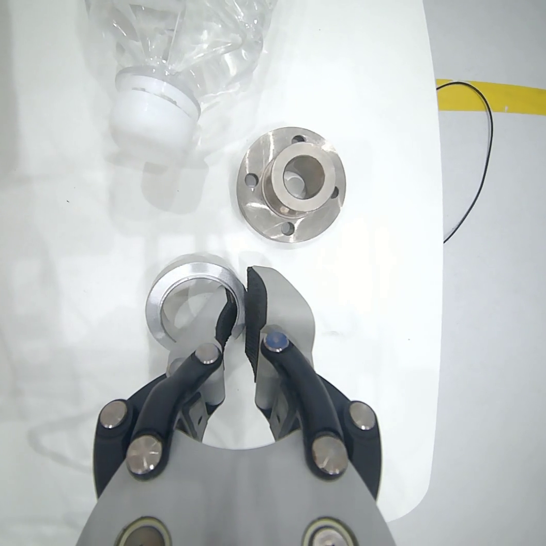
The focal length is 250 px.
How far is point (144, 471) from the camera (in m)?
0.05
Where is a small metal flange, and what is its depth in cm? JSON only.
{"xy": [291, 177], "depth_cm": 13.4}
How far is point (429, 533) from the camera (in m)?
0.96
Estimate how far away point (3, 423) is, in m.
0.14
